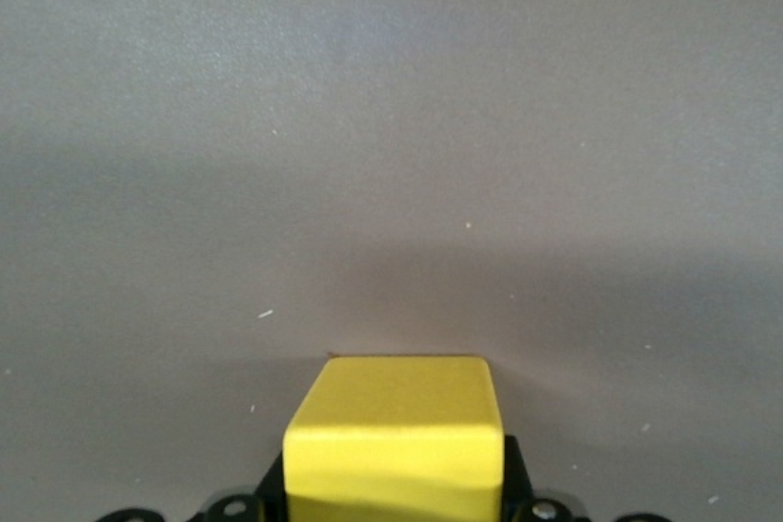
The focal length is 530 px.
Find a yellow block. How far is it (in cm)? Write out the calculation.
Location: (394, 437)
Edge pixels: (285, 477), (501, 477)
Apparent size = 501 − 285 = 216 px
Actual size ≈ 5.0 cm
Distance from the camera = focal length × actual size / apparent size = 530 × 5.0 / 216 = 12.3 cm
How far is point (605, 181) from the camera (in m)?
0.154
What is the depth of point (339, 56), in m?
0.148
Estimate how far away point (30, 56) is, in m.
0.149
